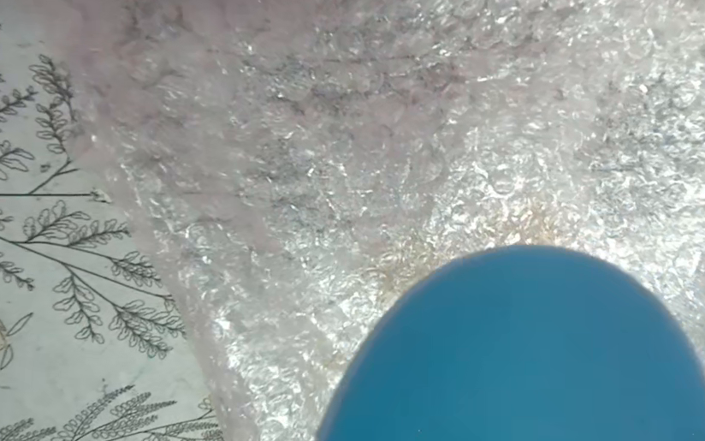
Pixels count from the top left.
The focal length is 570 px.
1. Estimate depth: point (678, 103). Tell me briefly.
Point (678, 103) sits 18.6 centimetres from the camera.
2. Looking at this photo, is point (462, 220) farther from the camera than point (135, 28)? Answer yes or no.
yes
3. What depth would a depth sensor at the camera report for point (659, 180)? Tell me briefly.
The camera is separated from point (659, 180) by 19.9 centimetres.
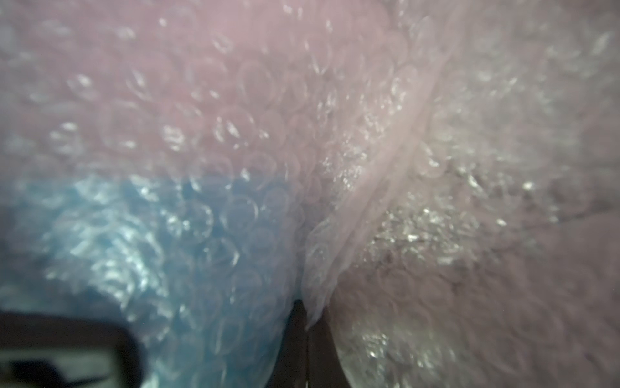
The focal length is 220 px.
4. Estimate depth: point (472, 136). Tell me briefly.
Point (472, 136) sits 6.2 centimetres from the camera.
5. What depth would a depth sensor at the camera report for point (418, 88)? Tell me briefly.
The camera is separated from point (418, 88) by 6.6 centimetres.
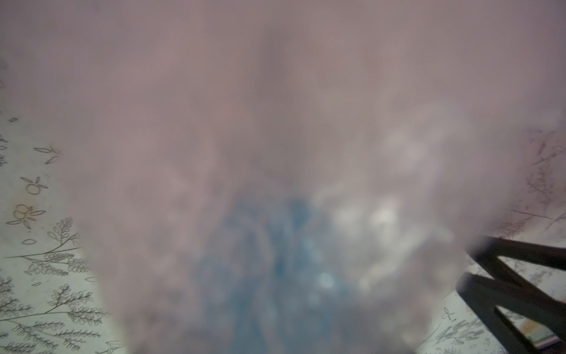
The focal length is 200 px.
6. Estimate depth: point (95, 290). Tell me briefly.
Point (95, 290) sits 12.9 centimetres from the camera.
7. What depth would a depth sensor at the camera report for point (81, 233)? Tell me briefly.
The camera is separated from point (81, 233) by 11.9 centimetres.
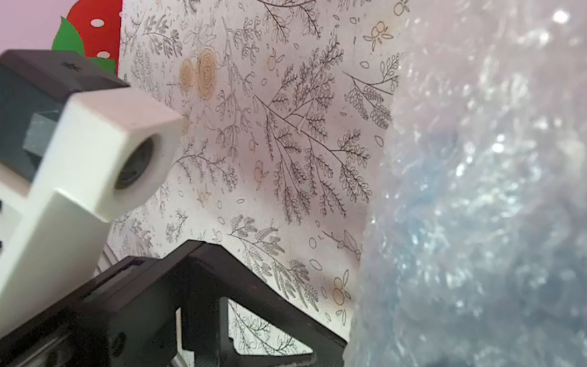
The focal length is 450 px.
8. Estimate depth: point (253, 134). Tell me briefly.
Point (253, 134) sits 31.0 centimetres from the camera.
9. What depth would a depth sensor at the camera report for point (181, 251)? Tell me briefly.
The camera is separated from point (181, 251) by 19.1 centimetres.
